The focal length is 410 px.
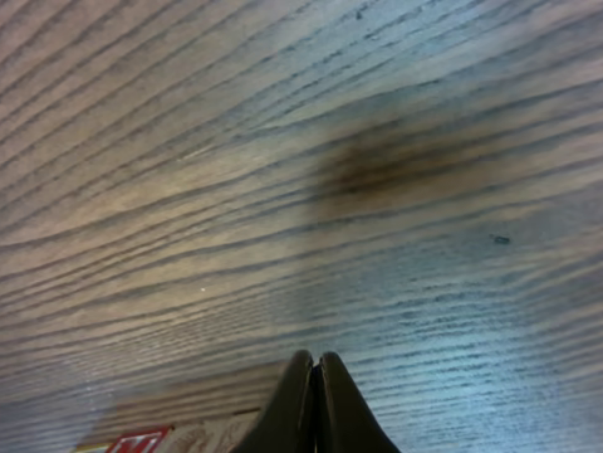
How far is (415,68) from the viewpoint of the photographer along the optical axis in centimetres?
12.1

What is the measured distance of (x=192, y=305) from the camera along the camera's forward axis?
0.161 metres

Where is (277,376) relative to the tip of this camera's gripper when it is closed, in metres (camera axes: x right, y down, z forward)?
(-0.012, 0.025, 0.066)

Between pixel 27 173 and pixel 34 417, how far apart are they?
0.395 feet

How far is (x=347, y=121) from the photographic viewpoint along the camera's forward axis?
0.427 feet

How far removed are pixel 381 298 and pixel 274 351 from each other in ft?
0.155

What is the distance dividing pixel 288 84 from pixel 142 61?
53 millimetres

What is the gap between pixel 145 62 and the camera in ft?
0.463

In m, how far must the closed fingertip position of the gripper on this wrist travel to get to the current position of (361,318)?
0.054

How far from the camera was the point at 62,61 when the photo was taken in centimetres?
14.8

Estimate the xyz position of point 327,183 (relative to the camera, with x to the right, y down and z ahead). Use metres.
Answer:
(0.009, -0.015, 0.137)

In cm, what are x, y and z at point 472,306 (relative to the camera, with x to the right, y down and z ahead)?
(5.8, 2.7, 13.5)

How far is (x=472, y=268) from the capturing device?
13.2 centimetres

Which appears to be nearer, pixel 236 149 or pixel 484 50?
pixel 484 50

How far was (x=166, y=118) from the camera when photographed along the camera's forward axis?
145mm

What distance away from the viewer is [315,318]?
150 millimetres

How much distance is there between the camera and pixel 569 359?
0.132 meters

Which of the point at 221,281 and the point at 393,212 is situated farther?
the point at 221,281

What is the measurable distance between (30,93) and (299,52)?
105mm

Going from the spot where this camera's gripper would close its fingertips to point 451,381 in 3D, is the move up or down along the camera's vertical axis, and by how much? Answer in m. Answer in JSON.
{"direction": "down", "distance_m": 0.021}

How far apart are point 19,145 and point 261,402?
0.140 metres

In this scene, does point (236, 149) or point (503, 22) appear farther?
point (236, 149)

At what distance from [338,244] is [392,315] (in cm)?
3.2

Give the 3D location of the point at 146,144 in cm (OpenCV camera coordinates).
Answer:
(-5.6, -3.0, 14.9)

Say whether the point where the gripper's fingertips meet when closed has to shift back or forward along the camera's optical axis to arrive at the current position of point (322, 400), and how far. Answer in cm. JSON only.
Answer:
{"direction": "back", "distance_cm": 2.1}
